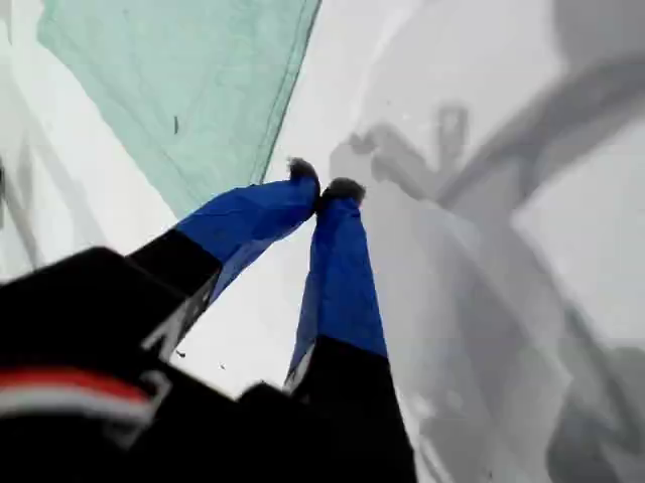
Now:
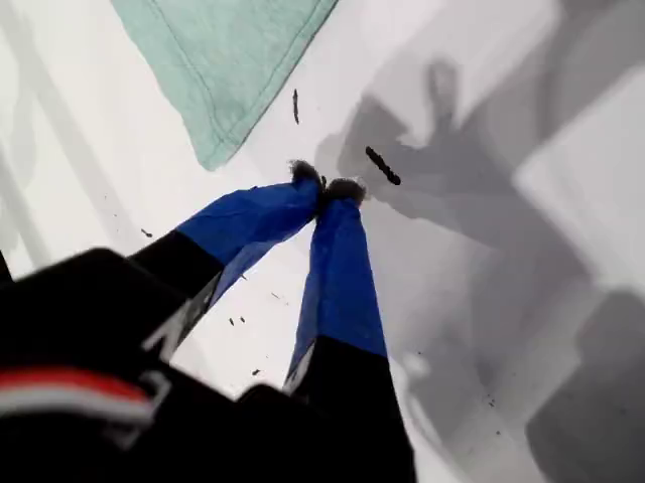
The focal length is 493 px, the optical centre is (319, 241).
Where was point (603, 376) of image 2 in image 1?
[573, 424]
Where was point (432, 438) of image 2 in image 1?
out of view
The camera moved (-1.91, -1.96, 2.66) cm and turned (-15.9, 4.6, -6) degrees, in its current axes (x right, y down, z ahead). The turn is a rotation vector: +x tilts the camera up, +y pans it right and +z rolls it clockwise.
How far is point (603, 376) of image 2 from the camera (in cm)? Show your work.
Same point in image 1: (573, 424)
Lens distortion: small
Corrected for the turn = (573, 424) rotated by (15.9, -4.6, 6) degrees = (499, 297)
Shift in x = 499 - 603 = -104 px
Pixels from centre = 499 - 319 = 180 px
Depth = (focal length · move right - pixels from centre · move ahead) / shift = (493 · (-1.91) - 180 · 2.66) / (-104) = (-941.63 - 478.8) / (-104) = -1420.43 / (-104) = 13.7 cm
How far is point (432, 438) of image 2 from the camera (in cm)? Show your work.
Same point in image 1: out of view, so can't triangulate
Depth by eye ≈ 18.8 cm
